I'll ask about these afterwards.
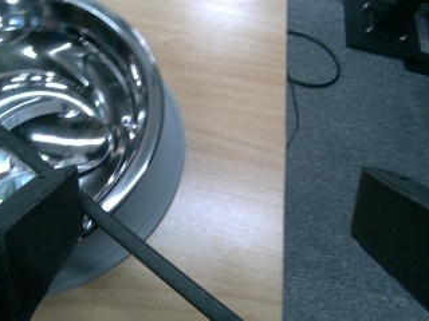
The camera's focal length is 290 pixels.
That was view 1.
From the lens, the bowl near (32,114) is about 15.2 cm away.
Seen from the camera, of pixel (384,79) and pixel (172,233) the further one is pixel (384,79).
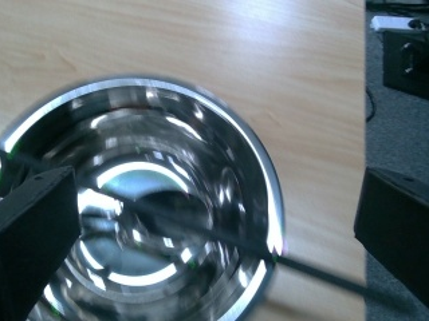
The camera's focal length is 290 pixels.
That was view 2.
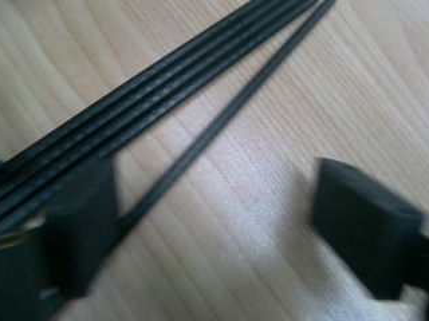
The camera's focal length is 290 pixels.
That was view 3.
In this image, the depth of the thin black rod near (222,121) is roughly 11.4 cm.
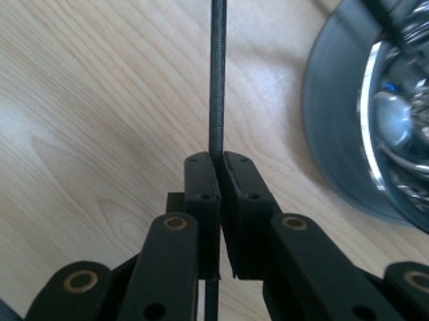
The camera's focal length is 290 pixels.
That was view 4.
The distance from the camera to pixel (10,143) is 17.1 cm.
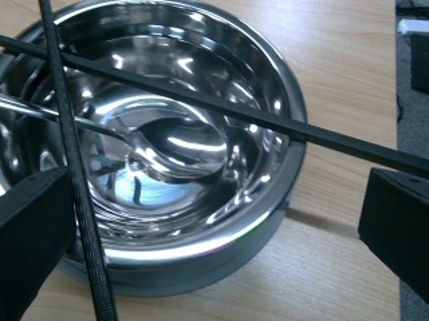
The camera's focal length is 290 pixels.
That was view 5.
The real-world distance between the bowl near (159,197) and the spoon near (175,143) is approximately 2.8 cm.
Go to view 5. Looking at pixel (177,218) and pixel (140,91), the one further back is pixel (140,91).
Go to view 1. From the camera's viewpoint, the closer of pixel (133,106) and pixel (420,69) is pixel (133,106).
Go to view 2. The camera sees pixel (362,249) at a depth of 19.3 cm.
